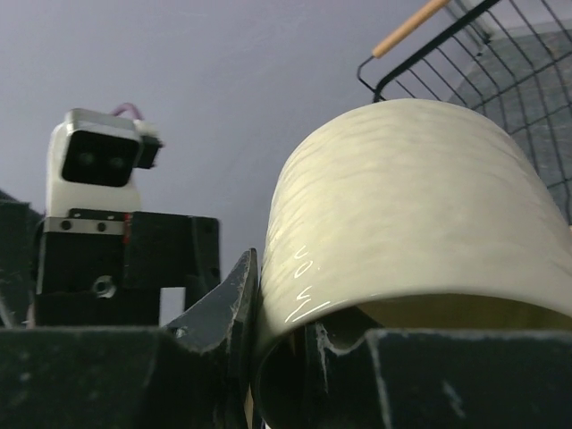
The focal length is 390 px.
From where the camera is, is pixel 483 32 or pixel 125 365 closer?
pixel 125 365

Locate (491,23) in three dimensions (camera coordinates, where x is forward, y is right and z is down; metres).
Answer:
(0.701, 0.372, -0.346)

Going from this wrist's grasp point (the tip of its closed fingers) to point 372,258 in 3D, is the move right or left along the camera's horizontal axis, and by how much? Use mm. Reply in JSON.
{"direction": "right", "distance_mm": 22}

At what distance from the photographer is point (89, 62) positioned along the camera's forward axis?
0.638 metres

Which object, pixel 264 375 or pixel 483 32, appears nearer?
pixel 264 375

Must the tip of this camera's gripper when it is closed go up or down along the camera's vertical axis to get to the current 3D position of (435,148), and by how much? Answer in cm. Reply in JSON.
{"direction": "up", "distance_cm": 3.5}

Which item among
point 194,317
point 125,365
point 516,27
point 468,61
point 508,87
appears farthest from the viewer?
point 468,61

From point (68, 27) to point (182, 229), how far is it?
54.6 cm

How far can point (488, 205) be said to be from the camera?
9.1 cm

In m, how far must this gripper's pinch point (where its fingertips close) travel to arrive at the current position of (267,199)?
0.656

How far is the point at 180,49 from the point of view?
66.8 cm

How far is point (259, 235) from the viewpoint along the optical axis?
32.47 inches

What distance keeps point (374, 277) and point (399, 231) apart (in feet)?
0.043

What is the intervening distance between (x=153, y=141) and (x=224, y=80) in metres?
0.500

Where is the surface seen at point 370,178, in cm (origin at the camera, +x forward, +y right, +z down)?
(10.2, 2.2, -1.0)

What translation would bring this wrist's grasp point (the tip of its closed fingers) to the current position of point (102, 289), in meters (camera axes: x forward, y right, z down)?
(0.087, -0.110, 0.029)

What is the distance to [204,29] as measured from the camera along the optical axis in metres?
0.668

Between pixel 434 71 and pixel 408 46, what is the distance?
4.30 inches

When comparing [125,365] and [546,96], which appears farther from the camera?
[546,96]

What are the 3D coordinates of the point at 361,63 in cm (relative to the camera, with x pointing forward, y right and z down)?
(75.8, 14.8, -29.5)

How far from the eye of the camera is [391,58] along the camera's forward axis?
2.533ft

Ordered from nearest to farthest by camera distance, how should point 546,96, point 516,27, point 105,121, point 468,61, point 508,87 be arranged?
point 105,121 < point 546,96 < point 508,87 < point 516,27 < point 468,61

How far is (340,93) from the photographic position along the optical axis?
0.768 m

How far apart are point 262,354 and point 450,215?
55mm

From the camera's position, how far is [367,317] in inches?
3.31

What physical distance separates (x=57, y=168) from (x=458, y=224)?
0.234 meters

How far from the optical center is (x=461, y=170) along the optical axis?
10.0cm
